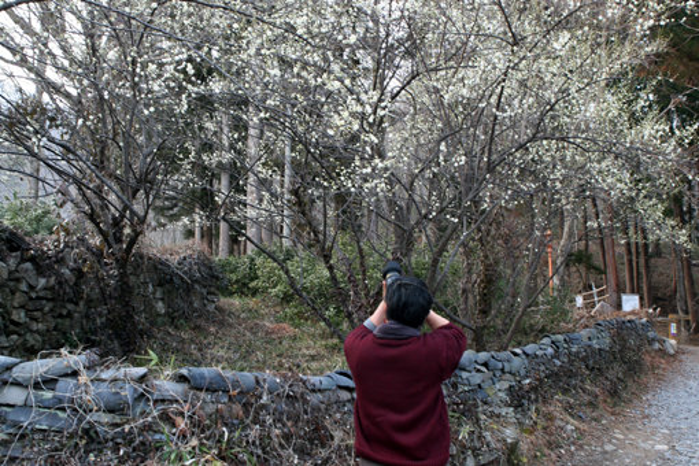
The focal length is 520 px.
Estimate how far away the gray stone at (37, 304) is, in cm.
574.6
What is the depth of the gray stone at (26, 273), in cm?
573.8
